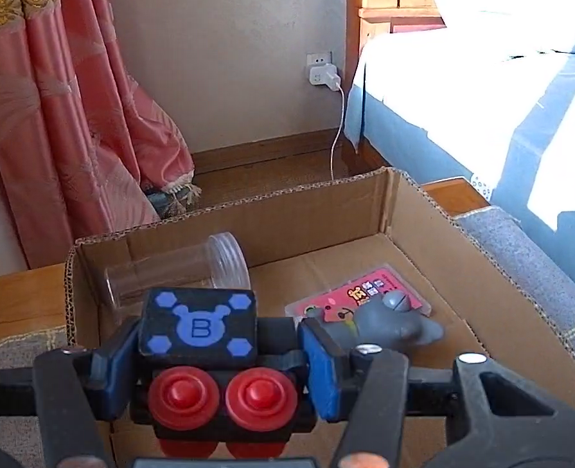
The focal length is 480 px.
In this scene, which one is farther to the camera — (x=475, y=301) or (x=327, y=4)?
(x=327, y=4)

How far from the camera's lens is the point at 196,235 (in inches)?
12.91

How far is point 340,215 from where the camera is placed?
37.6 cm

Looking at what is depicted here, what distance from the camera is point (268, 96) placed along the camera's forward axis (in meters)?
1.460

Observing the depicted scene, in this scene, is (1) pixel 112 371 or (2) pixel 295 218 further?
(2) pixel 295 218

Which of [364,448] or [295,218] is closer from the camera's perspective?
[364,448]

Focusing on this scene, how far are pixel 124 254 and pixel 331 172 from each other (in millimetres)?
1245

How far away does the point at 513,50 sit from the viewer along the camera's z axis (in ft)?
3.910

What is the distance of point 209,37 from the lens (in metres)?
1.274

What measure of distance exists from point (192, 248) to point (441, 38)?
1.152m

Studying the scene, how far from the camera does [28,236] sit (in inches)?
31.47

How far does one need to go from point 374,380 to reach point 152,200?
1073 mm

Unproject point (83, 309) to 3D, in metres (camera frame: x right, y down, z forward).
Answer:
(-0.124, 0.048, 0.274)

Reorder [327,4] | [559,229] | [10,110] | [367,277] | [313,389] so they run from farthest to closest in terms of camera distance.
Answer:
[327,4], [559,229], [10,110], [367,277], [313,389]

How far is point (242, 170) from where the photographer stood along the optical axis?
152.2 cm

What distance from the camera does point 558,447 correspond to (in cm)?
6.2

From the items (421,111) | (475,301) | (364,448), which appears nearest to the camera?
(364,448)

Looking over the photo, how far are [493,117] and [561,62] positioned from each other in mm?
556

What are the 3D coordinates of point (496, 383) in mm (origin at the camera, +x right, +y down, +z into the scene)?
(45, 31, 90)

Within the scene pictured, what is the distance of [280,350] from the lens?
13.7 centimetres

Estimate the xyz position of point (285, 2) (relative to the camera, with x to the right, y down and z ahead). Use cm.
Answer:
(0.9, -67.9, 130.2)

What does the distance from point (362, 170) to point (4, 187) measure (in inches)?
39.01

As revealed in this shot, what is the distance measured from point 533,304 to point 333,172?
1.213 meters
